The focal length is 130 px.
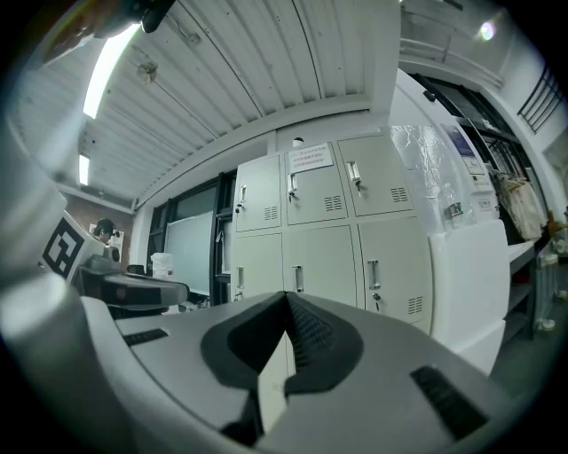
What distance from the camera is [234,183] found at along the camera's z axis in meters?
1.997

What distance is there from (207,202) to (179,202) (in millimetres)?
1117

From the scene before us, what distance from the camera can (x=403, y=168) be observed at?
1.536 ft

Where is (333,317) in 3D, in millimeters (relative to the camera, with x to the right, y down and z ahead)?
(25, 48, 62)

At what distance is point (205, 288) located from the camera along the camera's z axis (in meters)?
1.692

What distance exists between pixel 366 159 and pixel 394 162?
0.134 metres

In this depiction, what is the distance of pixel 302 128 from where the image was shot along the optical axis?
1.315 meters

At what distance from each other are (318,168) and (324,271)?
47.1 centimetres

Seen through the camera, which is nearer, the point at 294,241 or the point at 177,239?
the point at 294,241

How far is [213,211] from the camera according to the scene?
1822 mm

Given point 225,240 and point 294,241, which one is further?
point 225,240

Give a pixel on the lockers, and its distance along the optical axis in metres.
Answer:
(328, 231), 0.531 metres

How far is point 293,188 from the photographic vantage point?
0.631 m

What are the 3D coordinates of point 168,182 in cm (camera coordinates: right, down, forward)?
(-232.6, -88.4, 206.9)

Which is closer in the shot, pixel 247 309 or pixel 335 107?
pixel 247 309

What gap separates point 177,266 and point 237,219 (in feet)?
7.696

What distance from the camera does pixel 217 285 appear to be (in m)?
1.599

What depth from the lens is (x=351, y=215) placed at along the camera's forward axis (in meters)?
0.513
